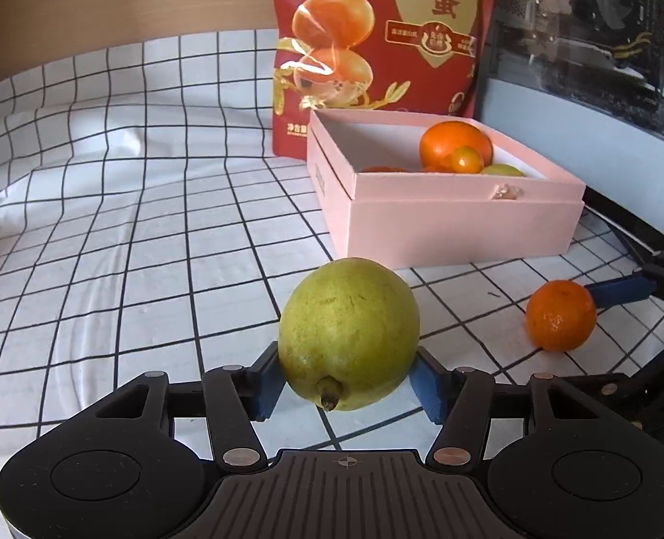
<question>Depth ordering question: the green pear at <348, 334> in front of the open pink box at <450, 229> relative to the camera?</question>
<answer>yes</answer>
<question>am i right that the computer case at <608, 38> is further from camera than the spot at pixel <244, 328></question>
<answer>yes</answer>
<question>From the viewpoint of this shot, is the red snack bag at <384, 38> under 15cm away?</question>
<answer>no</answer>
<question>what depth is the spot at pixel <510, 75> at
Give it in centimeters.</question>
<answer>41.1</answer>
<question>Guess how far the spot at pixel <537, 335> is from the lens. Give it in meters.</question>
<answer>0.169</answer>
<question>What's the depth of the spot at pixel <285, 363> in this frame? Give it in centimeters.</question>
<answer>12.0</answer>
